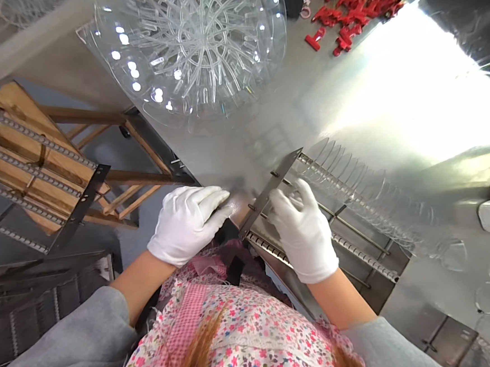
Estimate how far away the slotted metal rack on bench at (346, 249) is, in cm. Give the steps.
Opposite edges: (267, 182), (381, 310)
True size ~ 34.6 cm
Size in pixels = sqrt((381 - 267)**2 + (310 - 182)**2) = 171 px
Focal length ~ 210 px
Distance = focal length * true size / size in pixels = 210 * 34.6 / 171 = 42.5 cm
